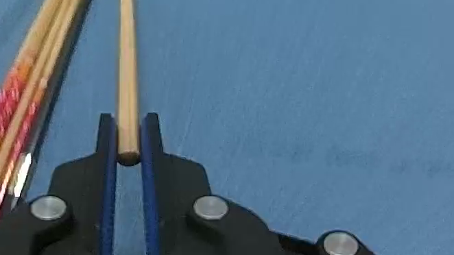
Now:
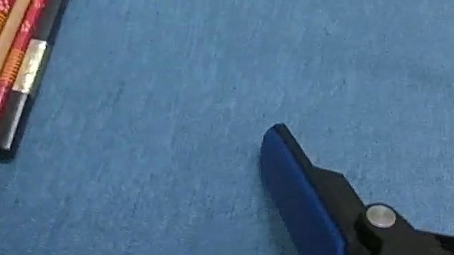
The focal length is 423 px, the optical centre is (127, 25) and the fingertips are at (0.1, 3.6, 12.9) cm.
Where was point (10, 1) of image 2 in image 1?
[5, 126]
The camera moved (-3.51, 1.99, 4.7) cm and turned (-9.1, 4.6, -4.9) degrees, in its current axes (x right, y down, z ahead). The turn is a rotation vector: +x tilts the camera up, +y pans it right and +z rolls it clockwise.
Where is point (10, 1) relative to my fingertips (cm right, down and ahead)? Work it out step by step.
Same point in image 1: (5, 126)
Lens distortion: too large to triangulate
Estimated depth ≈ 14.6 cm
Right of the camera ≈ -4.2 cm
Down from the camera ≈ -0.9 cm
Offset = (right, down, depth) - fingertips = (-4.2, -0.9, 14.6) - (0.1, 3.6, 12.9) = (-4.3, -4.5, 1.7) cm
Would the fingertips close on that exact spot? no
